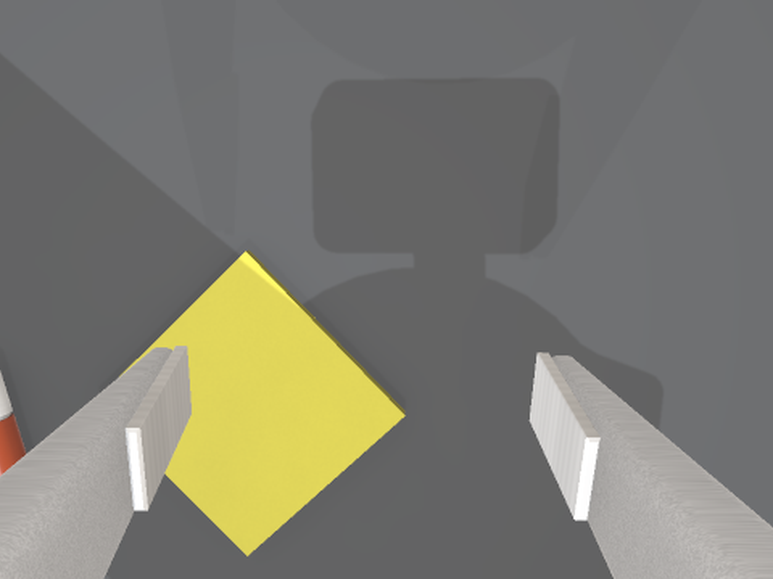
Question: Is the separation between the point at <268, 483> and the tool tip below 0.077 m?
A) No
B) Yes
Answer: B

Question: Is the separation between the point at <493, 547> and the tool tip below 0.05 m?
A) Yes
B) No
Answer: B

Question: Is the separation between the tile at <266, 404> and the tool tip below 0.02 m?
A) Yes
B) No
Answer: B

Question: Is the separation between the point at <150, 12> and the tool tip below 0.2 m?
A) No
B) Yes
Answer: B

